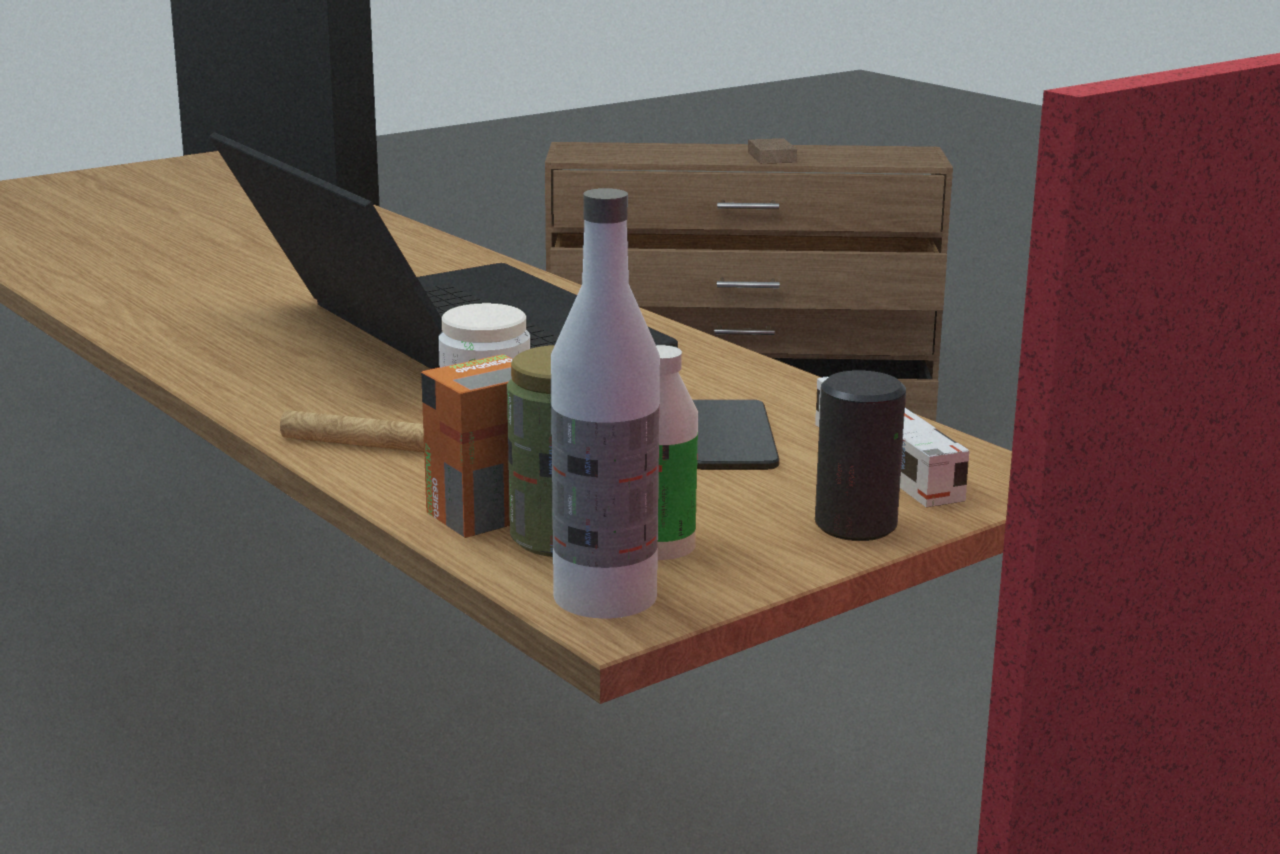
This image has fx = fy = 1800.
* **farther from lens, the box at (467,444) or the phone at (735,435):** the phone
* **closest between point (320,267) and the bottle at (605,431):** the bottle at (605,431)
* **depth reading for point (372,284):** 1.75 m
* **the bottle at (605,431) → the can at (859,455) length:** 0.24 m
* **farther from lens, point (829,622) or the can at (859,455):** point (829,622)
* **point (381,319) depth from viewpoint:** 1.82 m
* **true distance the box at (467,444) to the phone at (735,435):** 0.31 m
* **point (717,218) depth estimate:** 3.25 m
